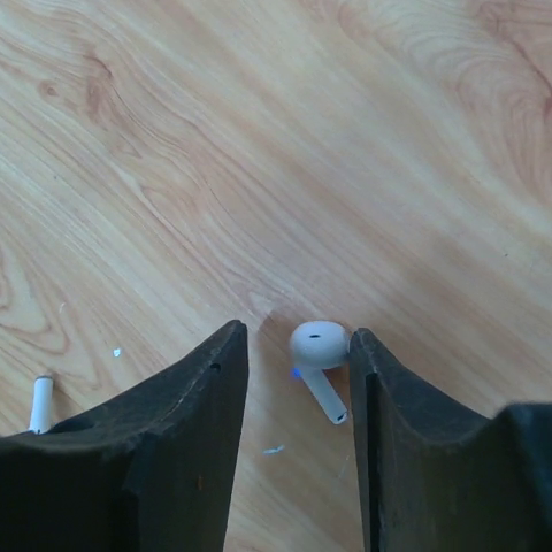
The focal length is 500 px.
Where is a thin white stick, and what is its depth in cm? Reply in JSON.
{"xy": [41, 403], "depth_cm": 16.7}
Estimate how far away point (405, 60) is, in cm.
16.0
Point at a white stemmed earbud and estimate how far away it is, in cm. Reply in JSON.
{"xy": [322, 350], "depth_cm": 15.7}
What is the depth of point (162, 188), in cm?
17.3
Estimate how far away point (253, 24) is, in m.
0.171
